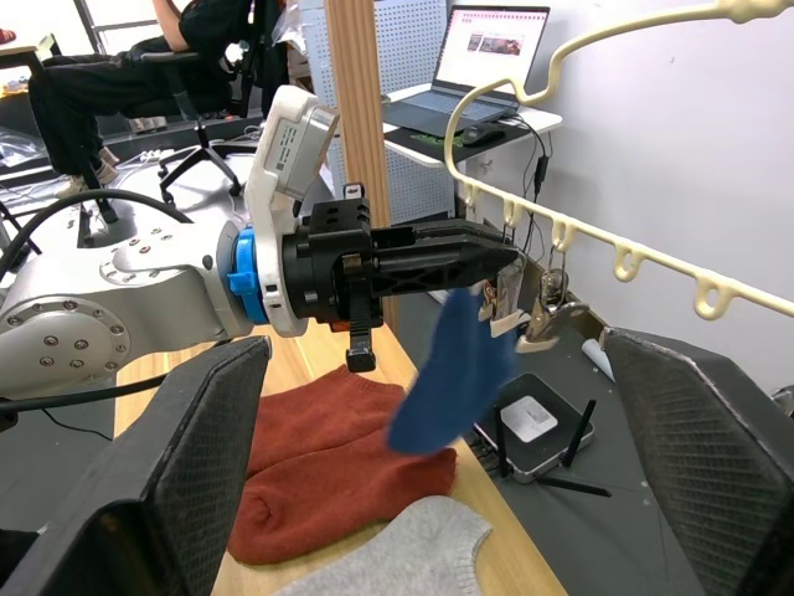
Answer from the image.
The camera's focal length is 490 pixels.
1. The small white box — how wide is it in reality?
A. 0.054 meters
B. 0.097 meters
B. 0.097 meters
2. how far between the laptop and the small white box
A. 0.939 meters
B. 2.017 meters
A. 0.939 meters
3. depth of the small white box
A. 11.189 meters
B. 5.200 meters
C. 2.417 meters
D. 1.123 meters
D. 1.123 meters
